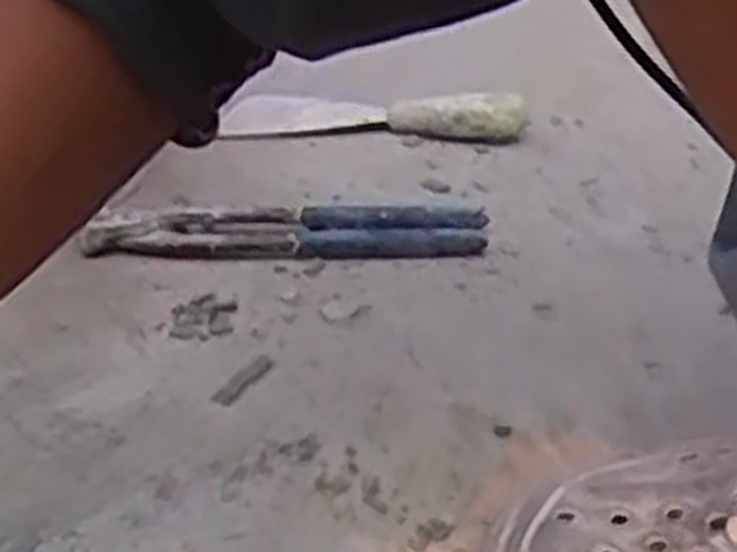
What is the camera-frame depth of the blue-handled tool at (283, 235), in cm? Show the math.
Edge pixels: (80, 232), (486, 232)
True size across the line of sight ≈ 22.9 cm
Size in pixels = 486 − 80 = 406 px
Focal length ≈ 1200 px
Distance from the camera = focal length × true size ÷ size in pixels = 1200 × 22.9 ÷ 406 = 67.7 cm
